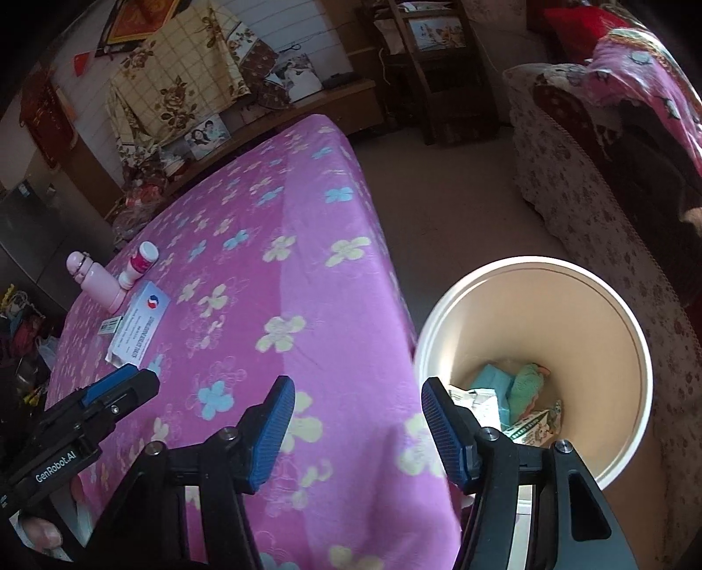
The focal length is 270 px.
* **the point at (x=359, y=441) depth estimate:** 0.143 meters.
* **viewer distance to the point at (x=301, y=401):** 0.169 meters.
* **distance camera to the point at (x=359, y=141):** 1.398 meters.
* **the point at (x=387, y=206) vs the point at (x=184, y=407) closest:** The point at (x=184, y=407).
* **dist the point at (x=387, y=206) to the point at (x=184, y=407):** 0.945 meters.
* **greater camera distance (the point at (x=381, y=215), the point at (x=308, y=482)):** The point at (x=381, y=215).
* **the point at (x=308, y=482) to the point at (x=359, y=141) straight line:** 1.684 meters.
